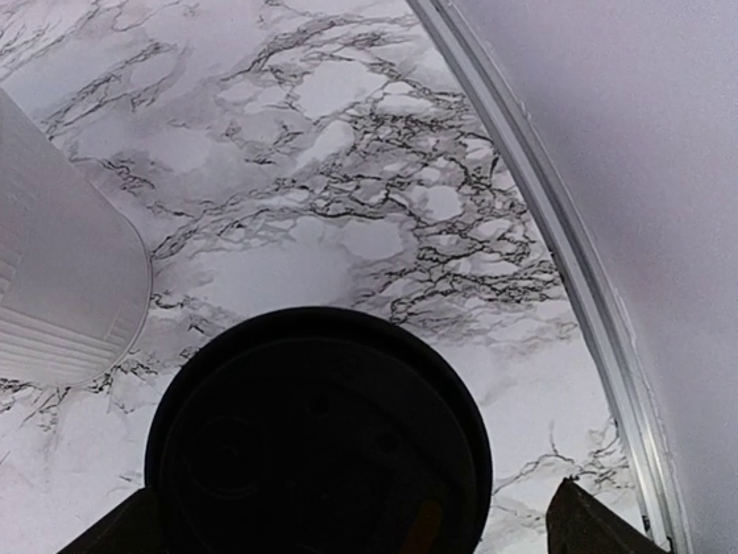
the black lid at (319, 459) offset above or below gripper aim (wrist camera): up: 0.4in
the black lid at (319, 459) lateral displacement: left: 0.3in
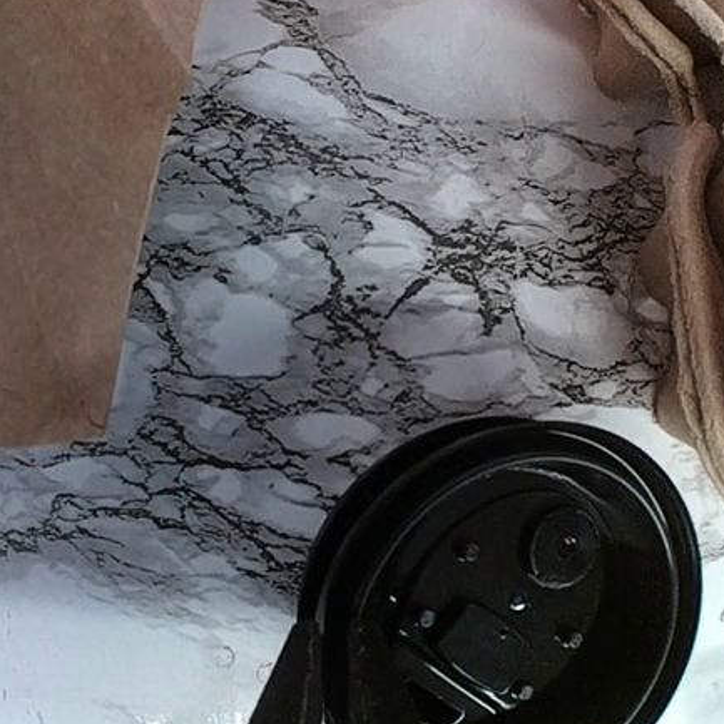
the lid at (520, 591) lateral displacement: right: 1.6in
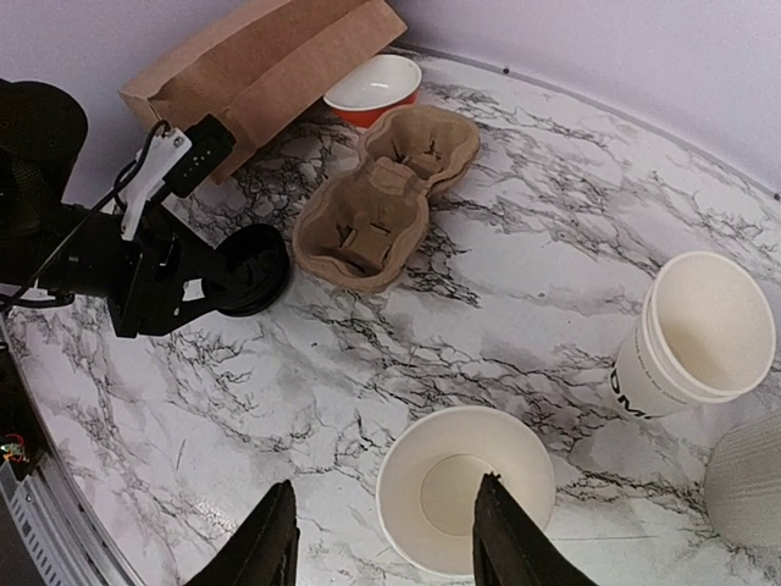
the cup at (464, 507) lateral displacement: right: 2.4in
